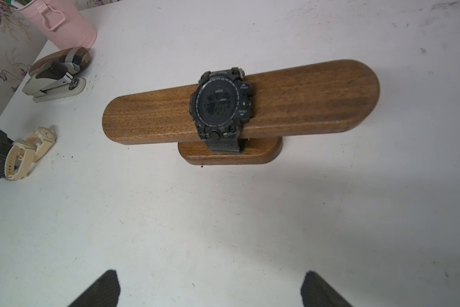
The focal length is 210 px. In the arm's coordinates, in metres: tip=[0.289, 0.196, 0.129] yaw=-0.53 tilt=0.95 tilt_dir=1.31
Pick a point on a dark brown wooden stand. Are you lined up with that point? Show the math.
Dark brown wooden stand: at (308, 100)
Where the gripper would land if lowered straight down: (250, 275)
Offset right in the picture ≈ 0.065 m
Offset up in the picture ≈ 0.115 m
Picture right, in the arm's axes = (cos(yaw), sin(yaw)) = (cos(-0.53), sin(-0.53)) = (0.863, -0.506)
Picture up, in the arm's axes = (-sin(yaw), cos(yaw)) = (0.506, 0.863)
Move = offset right × picture right + offset up × picture up = 0.065 × (0.863, -0.506) + 0.115 × (0.506, 0.863) = (0.114, 0.066) m
Goal = tip + move = (0.289, 0.196) + (0.114, 0.066) = (0.403, 0.262) m
Length of the move = √(0.114² + 0.066²) = 0.132 m
Lined up (within 0.02 m)? 0.132 ≥ 0.02, so no
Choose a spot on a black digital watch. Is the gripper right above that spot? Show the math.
Black digital watch: at (220, 107)
Where the gripper would land if lowered straight down: (250, 275)
Offset right in the picture ≈ -0.001 m
Offset up in the picture ≈ 0.118 m
Picture right, in the arm's axes = (cos(yaw), sin(yaw)) = (cos(-0.53), sin(-0.53)) = (0.863, -0.506)
Picture up, in the arm's axes = (-sin(yaw), cos(yaw)) = (0.506, 0.863)
Move = offset right × picture right + offset up × picture up = -0.001 × (0.863, -0.506) + 0.118 × (0.506, 0.863) = (0.059, 0.102) m
Goal = tip + move = (0.289, 0.196) + (0.059, 0.102) = (0.348, 0.298) m
Length of the move = √(0.059² + 0.102²) = 0.118 m
Lined up (within 0.02 m)? 0.118 ≥ 0.02, so no
